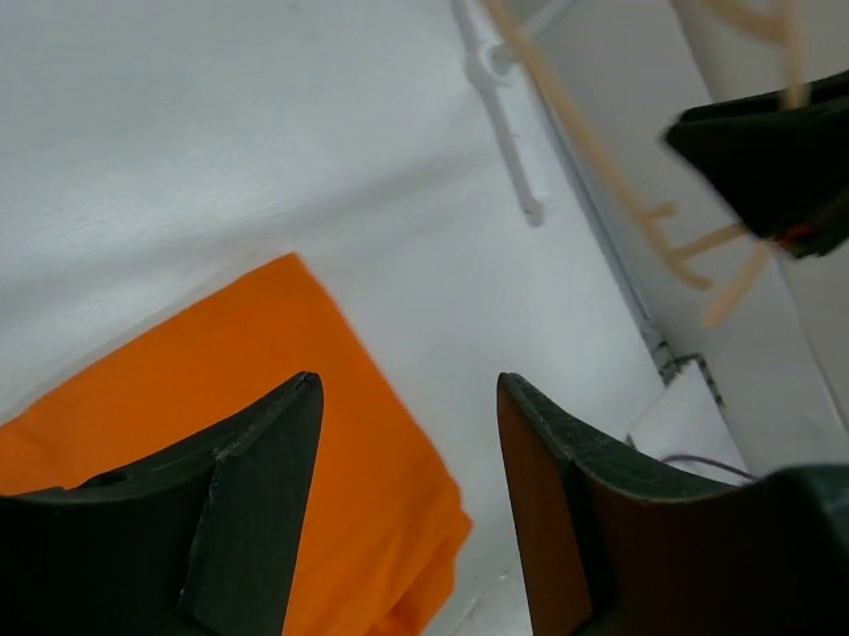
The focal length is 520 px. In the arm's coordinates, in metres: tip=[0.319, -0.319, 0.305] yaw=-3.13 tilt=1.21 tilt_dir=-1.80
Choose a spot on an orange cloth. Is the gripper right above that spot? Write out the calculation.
Orange cloth: pixel (388, 526)
Where the gripper would land: (215, 430)
Gap right in the image ≈ 0.138 m
Gap up in the image ≈ -0.075 m
Image right, in the arm's axes = (cos(yaw), sin(yaw)) = (cos(-3.13), sin(-3.13)) = (-1.000, -0.012)
Image up, in the arm's axes = (-sin(yaw), cos(yaw)) = (0.012, -1.000)
Move = gap right * image right + gap up * image up = 0.138 * (-1.000, -0.012) + (-0.075) * (0.012, -1.000) = (-0.139, 0.073) m
Target = tip + move = (0.319, -0.319) + (-0.139, 0.073) = (0.180, -0.246) m
Distance to move = sqrt((-0.139)^2 + 0.073^2) = 0.157 m
Lined up (within 0.02 m)? 0.157 >= 0.02, so no
